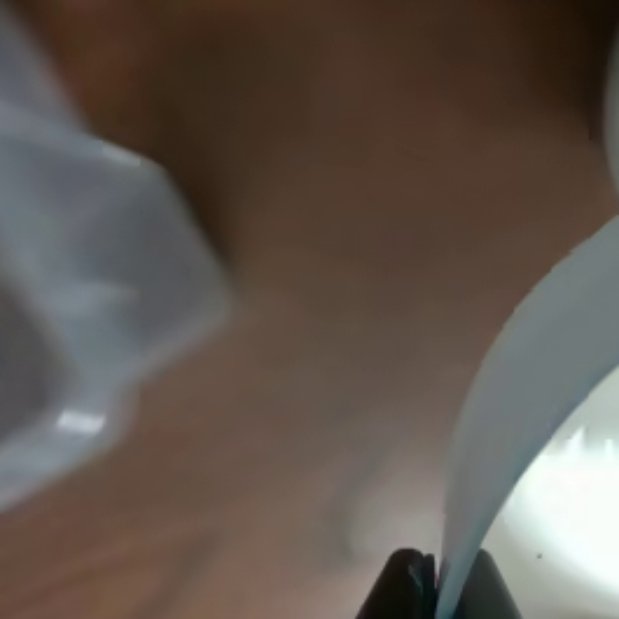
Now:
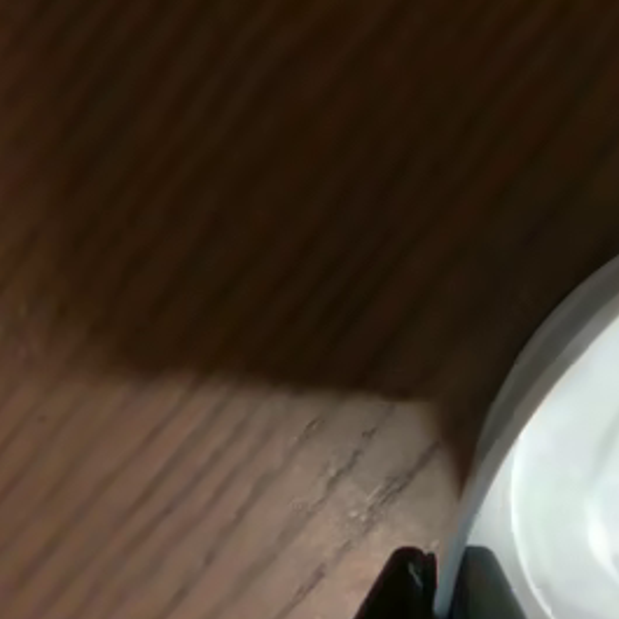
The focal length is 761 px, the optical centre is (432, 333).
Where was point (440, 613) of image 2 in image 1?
on the gripper
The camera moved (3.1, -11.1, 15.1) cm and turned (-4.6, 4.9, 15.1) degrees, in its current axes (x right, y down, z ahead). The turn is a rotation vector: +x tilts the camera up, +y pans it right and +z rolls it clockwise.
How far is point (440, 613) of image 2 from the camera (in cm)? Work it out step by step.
Match in image 1: it moves with the camera, so can't triangulate
Estimated depth ≈ 8.2 cm
